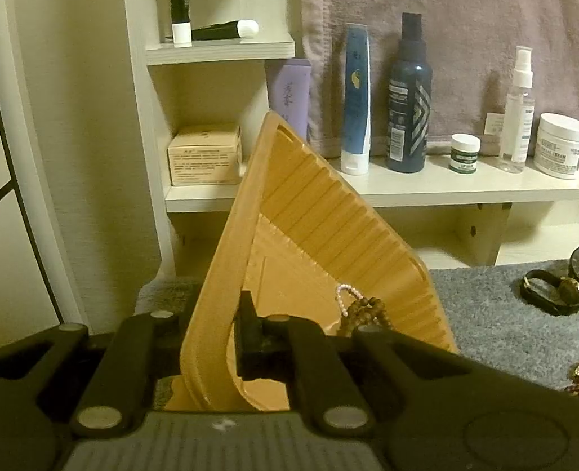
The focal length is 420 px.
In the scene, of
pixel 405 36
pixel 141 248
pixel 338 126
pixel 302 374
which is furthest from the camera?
pixel 141 248

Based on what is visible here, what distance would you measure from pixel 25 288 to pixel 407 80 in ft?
1.447

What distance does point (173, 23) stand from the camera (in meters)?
0.293

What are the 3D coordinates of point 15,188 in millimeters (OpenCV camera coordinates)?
(-275, -44, 353)

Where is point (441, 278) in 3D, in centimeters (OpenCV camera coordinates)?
(16.8, 4.9, 43.6)

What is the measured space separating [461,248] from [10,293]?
0.506m

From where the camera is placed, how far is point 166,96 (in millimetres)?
341

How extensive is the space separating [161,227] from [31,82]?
20.8 cm

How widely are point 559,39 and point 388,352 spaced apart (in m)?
0.446

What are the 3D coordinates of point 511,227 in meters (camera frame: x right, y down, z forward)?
(0.285, -0.004, 0.479)

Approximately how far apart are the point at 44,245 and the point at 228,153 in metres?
0.233

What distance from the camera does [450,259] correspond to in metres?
0.465

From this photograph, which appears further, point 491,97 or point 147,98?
point 491,97

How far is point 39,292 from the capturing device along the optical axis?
16.14 inches

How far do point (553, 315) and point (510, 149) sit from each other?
0.183 m

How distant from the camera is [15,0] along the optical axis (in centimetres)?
29.7

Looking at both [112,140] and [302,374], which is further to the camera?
[112,140]

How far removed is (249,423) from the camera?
63mm

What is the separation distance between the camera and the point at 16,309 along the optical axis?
0.366 m

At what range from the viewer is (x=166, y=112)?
0.341 meters

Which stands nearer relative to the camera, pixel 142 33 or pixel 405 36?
pixel 142 33

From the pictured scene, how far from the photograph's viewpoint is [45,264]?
40.9 centimetres

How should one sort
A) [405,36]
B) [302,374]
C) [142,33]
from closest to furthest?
1. [302,374]
2. [142,33]
3. [405,36]
